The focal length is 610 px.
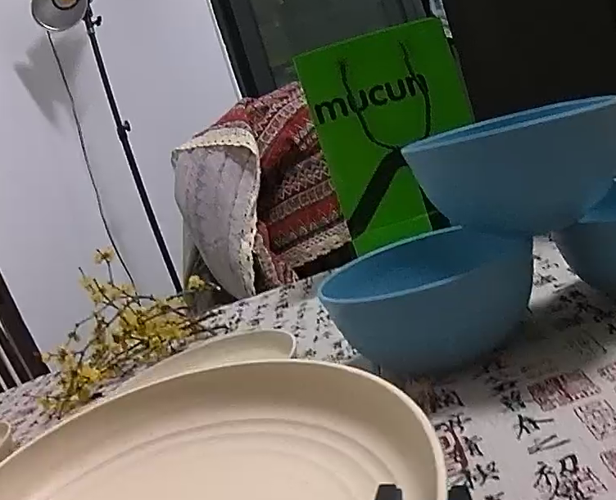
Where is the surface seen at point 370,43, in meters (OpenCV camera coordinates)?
(0.064, -0.240, 0.676)

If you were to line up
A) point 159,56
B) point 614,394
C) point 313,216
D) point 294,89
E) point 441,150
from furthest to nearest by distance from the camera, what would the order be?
point 159,56 → point 294,89 → point 313,216 → point 441,150 → point 614,394

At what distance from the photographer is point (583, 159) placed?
1.081 ft

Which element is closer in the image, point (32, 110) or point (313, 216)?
point (313, 216)

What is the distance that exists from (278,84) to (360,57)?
1.592m

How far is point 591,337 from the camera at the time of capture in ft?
1.210

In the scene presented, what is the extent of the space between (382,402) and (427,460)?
0.035 meters

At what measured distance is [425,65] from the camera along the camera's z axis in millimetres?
671

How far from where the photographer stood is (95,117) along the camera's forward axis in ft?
6.534

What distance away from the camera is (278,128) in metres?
1.277

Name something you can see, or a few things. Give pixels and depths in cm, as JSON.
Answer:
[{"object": "plate", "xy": [190, 470], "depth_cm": 21.0}]

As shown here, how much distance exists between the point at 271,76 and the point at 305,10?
0.287 metres

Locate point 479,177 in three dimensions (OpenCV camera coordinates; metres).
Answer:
(0.099, -0.044, 0.348)

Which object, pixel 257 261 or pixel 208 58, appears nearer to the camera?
pixel 257 261

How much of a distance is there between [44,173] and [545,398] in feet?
6.202

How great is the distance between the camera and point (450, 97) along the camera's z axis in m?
0.673

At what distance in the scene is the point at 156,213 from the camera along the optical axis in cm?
202.3

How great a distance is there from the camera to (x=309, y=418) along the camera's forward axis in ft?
0.684
